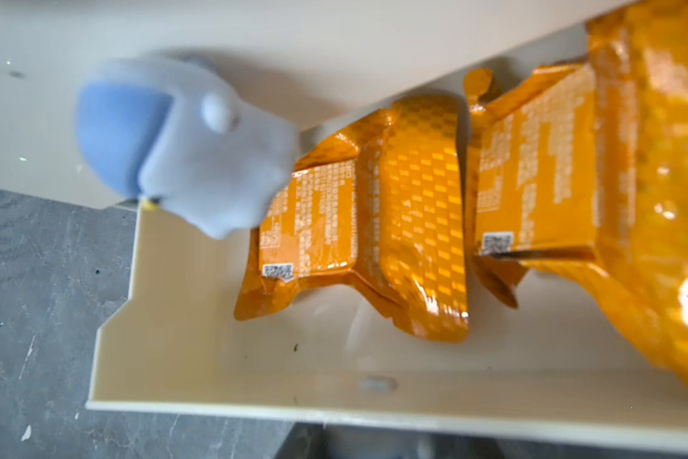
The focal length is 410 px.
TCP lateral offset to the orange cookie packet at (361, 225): Left by 8 millimeters
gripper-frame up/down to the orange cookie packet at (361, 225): Up by 30 millimeters
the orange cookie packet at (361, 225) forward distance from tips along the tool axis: 30 millimeters
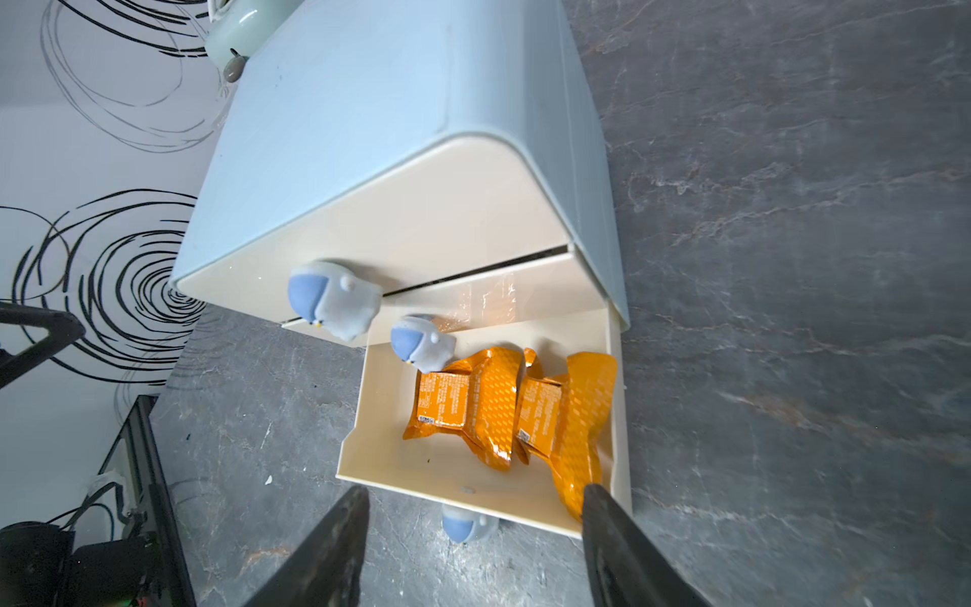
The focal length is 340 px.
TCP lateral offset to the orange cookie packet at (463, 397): Left by 9 millimeters
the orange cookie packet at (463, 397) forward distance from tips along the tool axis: 110 millimeters
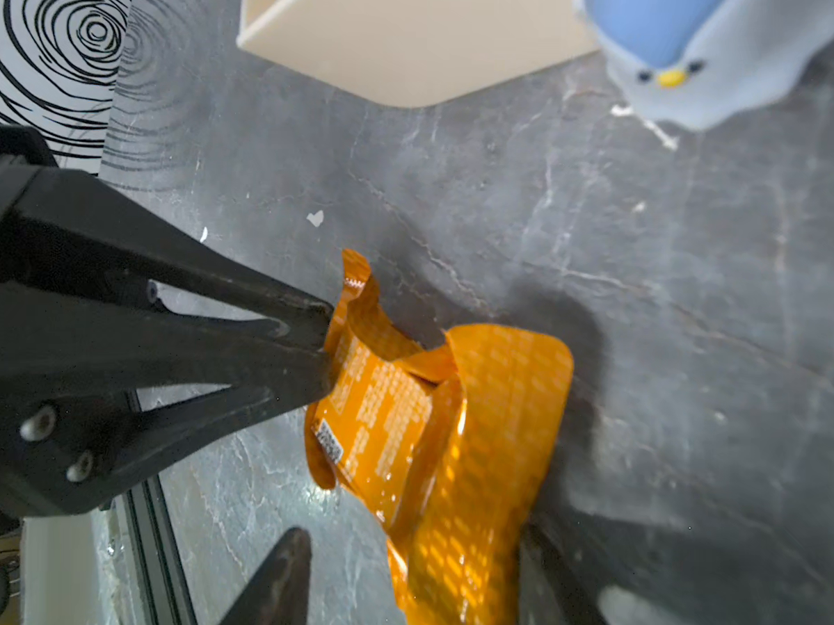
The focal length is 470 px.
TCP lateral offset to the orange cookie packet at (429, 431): Right by 3 millimeters
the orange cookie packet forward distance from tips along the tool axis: 10 millimeters
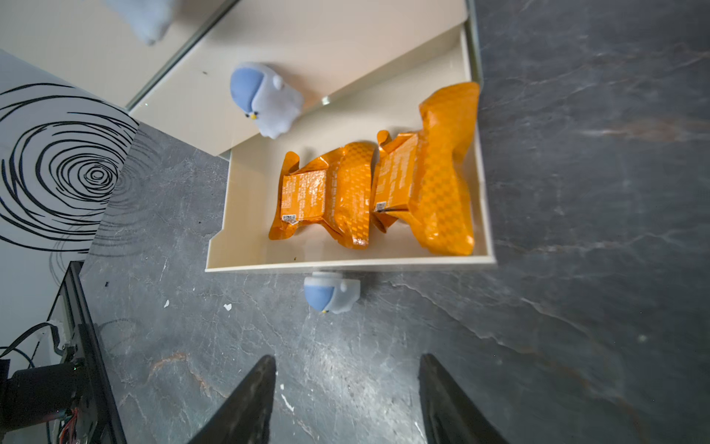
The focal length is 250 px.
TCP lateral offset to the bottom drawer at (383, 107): Right by 24 millimeters
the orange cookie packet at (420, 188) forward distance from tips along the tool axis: 38 millimeters
